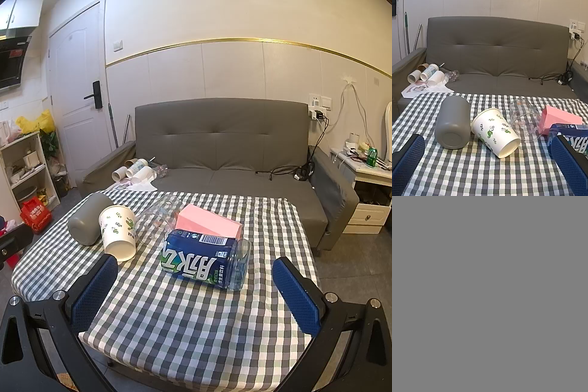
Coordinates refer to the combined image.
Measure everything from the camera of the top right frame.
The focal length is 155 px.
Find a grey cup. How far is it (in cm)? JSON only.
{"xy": [452, 124], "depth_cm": 26.5}
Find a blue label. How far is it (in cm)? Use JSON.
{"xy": [576, 141], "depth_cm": 24.1}
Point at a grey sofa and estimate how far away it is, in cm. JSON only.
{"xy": [493, 60], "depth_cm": 116.3}
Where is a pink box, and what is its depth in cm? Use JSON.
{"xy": [559, 119], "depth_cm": 30.6}
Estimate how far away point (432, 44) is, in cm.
115.4
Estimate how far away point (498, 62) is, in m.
1.165
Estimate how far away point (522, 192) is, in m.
0.208
